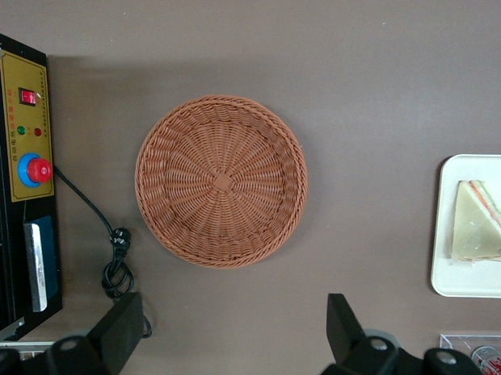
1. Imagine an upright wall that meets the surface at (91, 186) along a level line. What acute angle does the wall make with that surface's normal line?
0°
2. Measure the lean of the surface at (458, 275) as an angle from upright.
90°
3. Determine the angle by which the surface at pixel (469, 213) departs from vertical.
90°
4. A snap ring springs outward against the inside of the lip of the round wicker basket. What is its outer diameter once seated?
275 mm
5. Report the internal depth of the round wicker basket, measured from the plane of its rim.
42 mm
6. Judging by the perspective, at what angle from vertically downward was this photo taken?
7°
